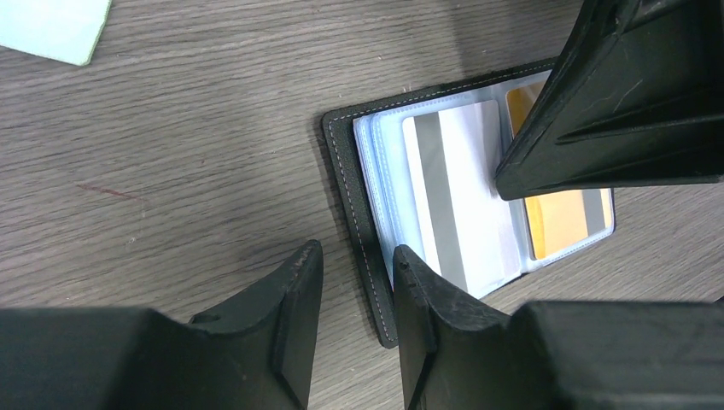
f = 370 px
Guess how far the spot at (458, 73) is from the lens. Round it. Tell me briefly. Close to 17 cm.
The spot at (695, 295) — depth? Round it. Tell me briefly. 26 cm, roughly.
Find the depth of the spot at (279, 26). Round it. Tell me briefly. 14 cm or so.
